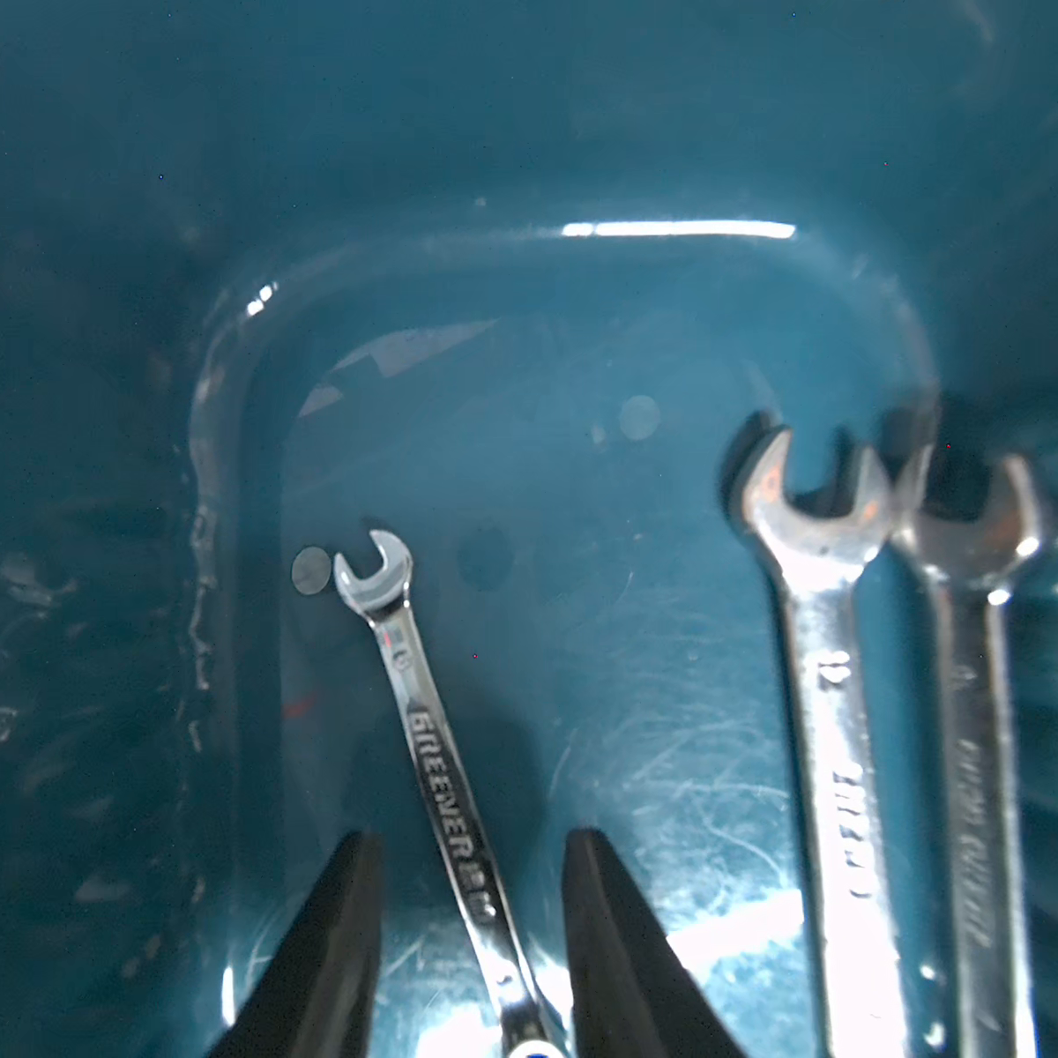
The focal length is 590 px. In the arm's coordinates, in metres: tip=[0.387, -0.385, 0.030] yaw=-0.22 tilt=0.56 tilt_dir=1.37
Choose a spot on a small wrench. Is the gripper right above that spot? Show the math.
Small wrench: at (444, 779)
Going straight down, the gripper lands at: (479, 825)
Offset right in the image ≈ -0.006 m
Offset up in the image ≈ 0.008 m
Image right, in the arm's axes = (cos(yaw), sin(yaw)) = (cos(-0.22), sin(-0.22)) = (0.976, -0.218)
Image up, in the arm's axes = (-sin(yaw), cos(yaw)) = (0.218, 0.976)
Move = offset right * image right + offset up * image up = -0.006 * (0.976, -0.218) + 0.008 * (0.218, 0.976) = (-0.004, 0.009) m
Goal = tip + move = (0.387, -0.385) + (-0.004, 0.009) = (0.383, -0.376) m
Length of the move = sqrt((-0.004)^2 + 0.009^2) = 0.010 m
Lined up (within 0.02 m)? 0.010 < 0.02, so yes
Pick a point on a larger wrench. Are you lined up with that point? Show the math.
Larger wrench: at (818, 660)
Going straight down, the gripper lands at: (479, 825)
Offset right in the image ≈ 0.060 m
Offset up in the image ≈ 0.028 m
Image right, in the arm's axes = (cos(yaw), sin(yaw)) = (cos(-0.22), sin(-0.22)) = (0.976, -0.218)
Image up, in the arm's axes = (-sin(yaw), cos(yaw)) = (0.218, 0.976)
Move = offset right * image right + offset up * image up = 0.060 * (0.976, -0.218) + 0.028 * (0.218, 0.976) = (0.065, 0.014) m
Goal = tip + move = (0.387, -0.385) + (0.065, 0.014) = (0.452, -0.371) m
Length of the move = sqrt(0.065^2 + 0.014^2) = 0.066 m
Lined up (within 0.02 m)? 0.066 >= 0.02, so no
